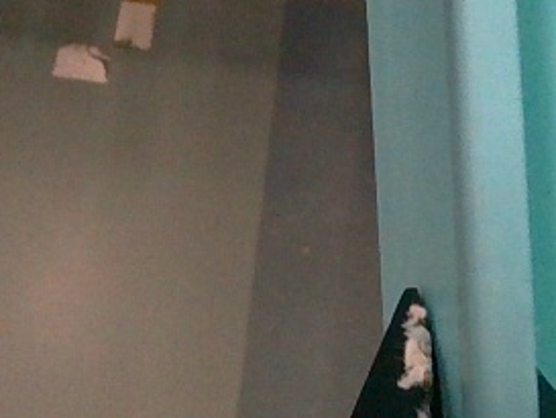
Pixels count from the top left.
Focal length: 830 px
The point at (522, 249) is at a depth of 7.0 cm.
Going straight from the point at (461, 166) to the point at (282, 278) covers 89.5 cm.
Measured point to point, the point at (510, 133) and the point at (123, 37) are 101.2 cm apart.
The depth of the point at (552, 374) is 15.6 cm.
